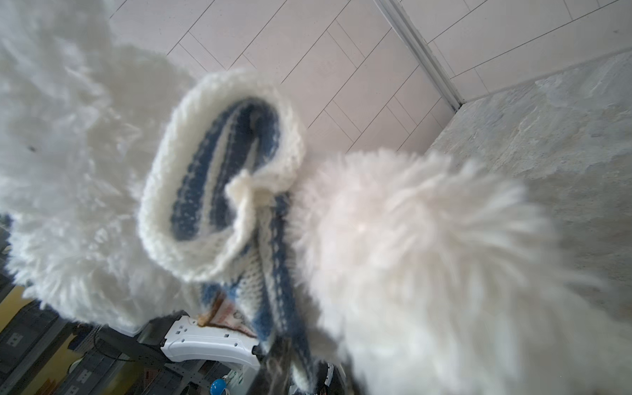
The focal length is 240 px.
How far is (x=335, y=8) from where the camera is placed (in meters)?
0.694

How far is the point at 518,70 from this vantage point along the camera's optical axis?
1.978 feet

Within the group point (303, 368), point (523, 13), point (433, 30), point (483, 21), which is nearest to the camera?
point (303, 368)

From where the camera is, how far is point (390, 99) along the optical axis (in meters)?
0.756

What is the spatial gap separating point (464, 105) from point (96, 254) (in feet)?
2.866

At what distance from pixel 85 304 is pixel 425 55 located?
884 mm

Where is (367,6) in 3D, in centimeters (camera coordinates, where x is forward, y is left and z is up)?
(71.1, -14.6, 50.9)

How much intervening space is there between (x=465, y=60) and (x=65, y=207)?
2.800 feet

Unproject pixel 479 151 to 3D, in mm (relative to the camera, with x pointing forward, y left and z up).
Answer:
(538, -362, 93)

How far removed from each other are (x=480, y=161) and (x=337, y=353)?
579mm

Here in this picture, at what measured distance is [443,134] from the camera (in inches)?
28.04

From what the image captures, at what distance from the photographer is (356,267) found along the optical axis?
0.157 feet

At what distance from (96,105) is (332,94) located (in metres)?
0.693

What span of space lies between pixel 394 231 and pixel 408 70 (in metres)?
0.847

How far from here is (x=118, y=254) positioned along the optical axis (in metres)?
0.095

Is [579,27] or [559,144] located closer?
[559,144]

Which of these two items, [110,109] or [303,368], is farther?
[110,109]

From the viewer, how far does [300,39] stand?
68.4 centimetres

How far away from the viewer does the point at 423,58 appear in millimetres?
741

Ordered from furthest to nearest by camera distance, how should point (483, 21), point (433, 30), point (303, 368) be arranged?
point (433, 30), point (483, 21), point (303, 368)

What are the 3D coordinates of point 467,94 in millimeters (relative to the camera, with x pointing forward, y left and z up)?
(747, -459, 289)

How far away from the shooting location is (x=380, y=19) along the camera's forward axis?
722 mm

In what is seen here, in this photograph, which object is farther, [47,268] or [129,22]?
[129,22]
